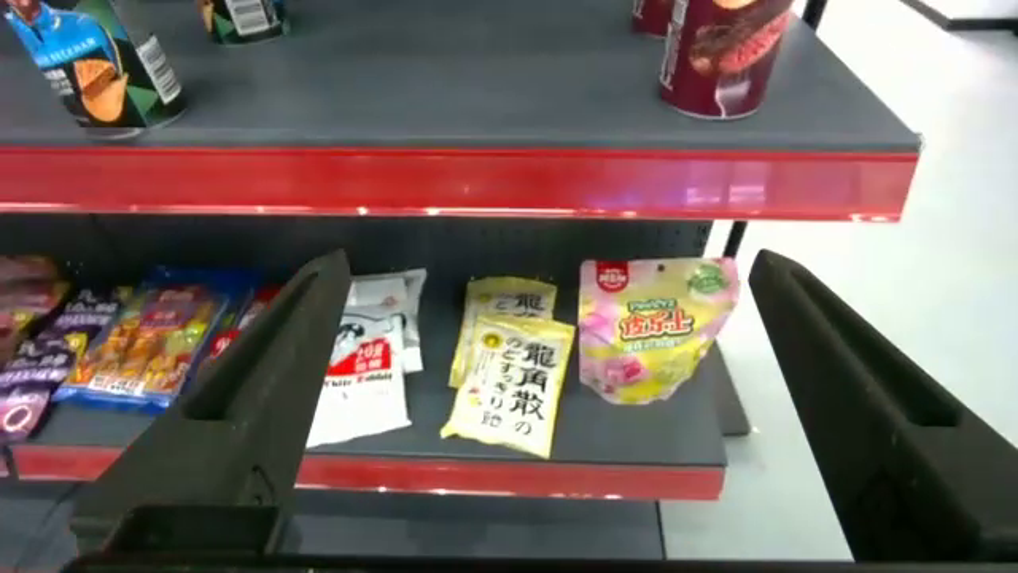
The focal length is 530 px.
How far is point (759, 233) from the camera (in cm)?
169.7
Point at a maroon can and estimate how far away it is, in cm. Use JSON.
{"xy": [726, 32], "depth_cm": 28.6}
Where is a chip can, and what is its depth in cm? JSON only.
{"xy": [97, 54], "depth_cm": 28.8}
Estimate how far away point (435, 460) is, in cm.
62.2
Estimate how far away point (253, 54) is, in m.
0.422
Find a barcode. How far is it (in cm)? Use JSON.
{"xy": [150, 50], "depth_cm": 31.1}
